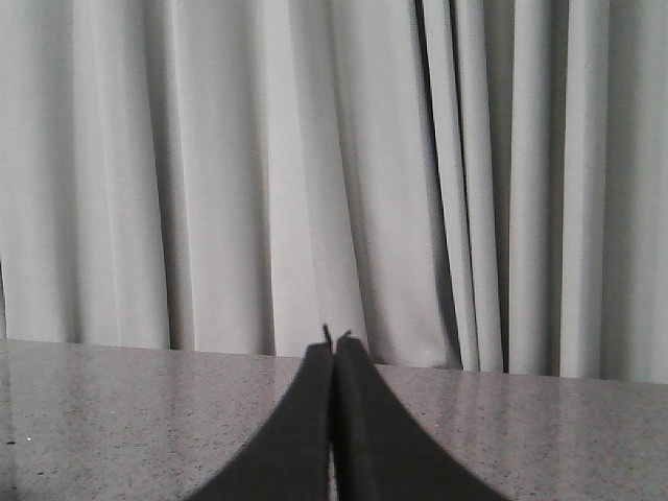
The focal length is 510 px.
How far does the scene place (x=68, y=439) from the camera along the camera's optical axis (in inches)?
18.00

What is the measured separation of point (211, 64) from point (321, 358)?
0.663 metres

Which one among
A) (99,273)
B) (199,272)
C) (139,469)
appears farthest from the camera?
(99,273)

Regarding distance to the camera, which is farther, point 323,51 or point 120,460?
point 323,51

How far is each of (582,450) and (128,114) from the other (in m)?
0.666

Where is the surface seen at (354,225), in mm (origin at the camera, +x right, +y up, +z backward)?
(22, 18, -685)

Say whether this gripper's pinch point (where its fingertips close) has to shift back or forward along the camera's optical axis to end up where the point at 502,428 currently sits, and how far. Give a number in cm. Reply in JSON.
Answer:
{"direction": "forward", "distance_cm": 35.2}

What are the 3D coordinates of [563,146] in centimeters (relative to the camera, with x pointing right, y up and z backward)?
(26.5, 10.9, -60.6)

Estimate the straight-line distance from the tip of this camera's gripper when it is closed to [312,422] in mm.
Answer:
38

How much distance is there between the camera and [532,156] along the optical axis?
1.978 feet

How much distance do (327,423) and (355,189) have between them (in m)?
0.610

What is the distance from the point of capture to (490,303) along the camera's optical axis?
630mm

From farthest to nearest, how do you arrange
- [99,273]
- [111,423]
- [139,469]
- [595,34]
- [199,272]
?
[99,273], [199,272], [595,34], [111,423], [139,469]

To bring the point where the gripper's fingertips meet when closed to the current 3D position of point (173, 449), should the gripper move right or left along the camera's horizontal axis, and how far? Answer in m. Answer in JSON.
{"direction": "left", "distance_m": 0.140}

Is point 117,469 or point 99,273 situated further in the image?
point 99,273

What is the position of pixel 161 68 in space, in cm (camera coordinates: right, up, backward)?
(-25.1, 24.4, -73.3)

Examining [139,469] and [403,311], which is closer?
[139,469]

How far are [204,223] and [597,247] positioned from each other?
50.3cm

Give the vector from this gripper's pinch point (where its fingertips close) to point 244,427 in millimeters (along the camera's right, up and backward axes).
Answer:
(-87, -142, -358)

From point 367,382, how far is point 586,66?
1.931ft

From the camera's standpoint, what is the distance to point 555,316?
2.075 ft

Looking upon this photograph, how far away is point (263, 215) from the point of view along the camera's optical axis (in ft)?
2.384

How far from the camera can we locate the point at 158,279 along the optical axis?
73.8 centimetres

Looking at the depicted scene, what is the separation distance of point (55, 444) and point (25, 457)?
2.7 cm

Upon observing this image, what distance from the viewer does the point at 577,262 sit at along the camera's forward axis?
1.974ft

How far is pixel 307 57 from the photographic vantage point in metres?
0.648

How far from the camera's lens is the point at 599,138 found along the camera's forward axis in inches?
22.96
